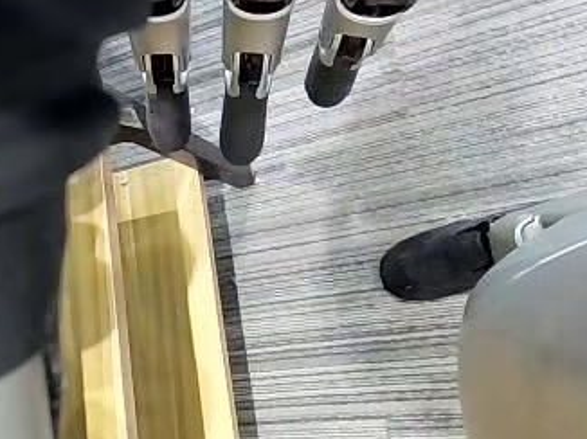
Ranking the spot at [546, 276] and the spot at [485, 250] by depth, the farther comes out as the spot at [485, 250].
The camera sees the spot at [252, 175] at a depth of 61.5cm.
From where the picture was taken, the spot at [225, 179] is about 57.9cm away.
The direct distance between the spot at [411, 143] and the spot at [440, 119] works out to 3.5cm.
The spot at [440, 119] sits 56.5cm from the camera.
